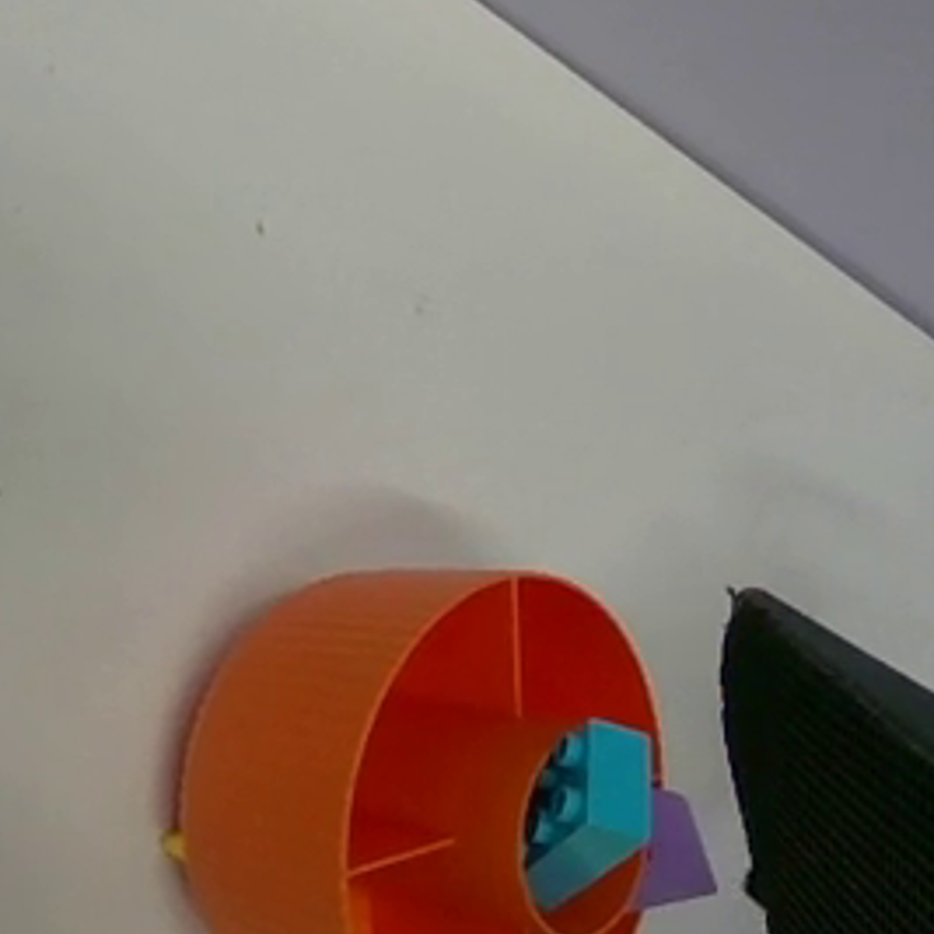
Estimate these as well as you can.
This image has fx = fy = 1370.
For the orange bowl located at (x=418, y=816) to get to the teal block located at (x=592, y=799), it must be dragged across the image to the right.
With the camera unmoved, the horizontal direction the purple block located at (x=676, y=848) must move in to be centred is left.
